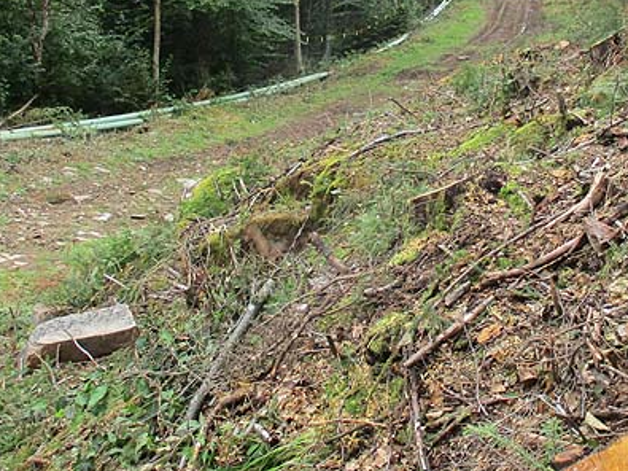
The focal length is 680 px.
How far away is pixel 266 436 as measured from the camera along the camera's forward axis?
11.1 ft

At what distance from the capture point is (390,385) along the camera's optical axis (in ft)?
10.8

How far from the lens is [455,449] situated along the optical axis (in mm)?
2758

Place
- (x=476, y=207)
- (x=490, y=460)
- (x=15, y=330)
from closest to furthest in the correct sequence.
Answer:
1. (x=490, y=460)
2. (x=476, y=207)
3. (x=15, y=330)

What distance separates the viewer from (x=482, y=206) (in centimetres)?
430

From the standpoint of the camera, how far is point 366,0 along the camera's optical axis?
24.2 metres

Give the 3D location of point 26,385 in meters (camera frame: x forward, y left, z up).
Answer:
(4.97, 1.92, -0.99)

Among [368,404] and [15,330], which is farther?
[15,330]

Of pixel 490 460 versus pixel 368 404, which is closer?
pixel 490 460

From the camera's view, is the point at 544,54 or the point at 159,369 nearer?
the point at 159,369

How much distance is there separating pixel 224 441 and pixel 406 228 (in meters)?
1.83

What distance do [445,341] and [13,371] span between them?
331 cm

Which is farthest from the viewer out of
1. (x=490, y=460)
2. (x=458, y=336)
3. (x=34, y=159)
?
(x=34, y=159)

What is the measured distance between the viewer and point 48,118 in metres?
13.4

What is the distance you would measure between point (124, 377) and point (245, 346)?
35.4 inches

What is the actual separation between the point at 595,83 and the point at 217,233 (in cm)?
355

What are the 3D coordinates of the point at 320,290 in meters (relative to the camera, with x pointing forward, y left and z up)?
(4.44, -0.05, -0.34)

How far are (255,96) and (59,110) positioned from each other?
14.4 ft

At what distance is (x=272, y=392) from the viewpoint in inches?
148

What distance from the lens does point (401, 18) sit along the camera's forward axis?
24014mm

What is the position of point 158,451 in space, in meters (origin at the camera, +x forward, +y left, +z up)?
(3.73, 0.78, -1.08)

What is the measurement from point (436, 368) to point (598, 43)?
17.3 feet

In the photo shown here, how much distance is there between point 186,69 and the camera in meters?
18.1
